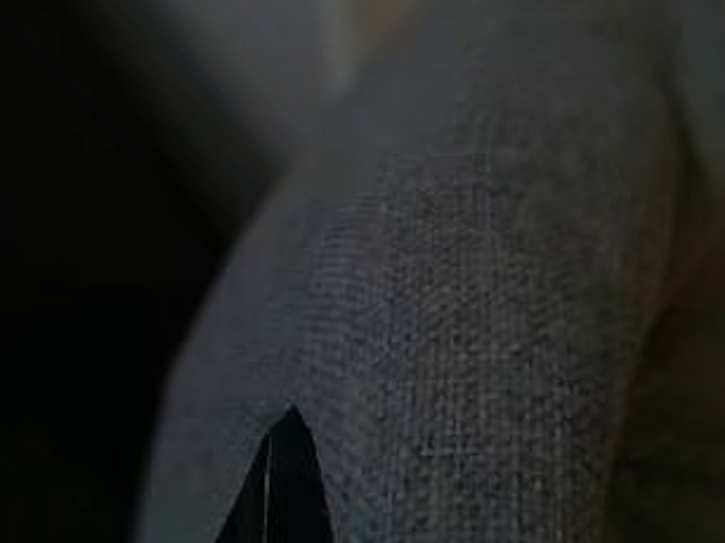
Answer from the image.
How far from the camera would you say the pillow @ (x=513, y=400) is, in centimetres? 8.0cm
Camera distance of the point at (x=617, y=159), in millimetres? 127mm
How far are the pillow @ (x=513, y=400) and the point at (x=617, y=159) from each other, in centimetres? 5.7cm
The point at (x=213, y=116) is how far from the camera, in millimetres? 904mm
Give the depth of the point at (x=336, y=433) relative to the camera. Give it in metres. 0.082m
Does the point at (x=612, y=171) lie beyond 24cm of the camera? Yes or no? No
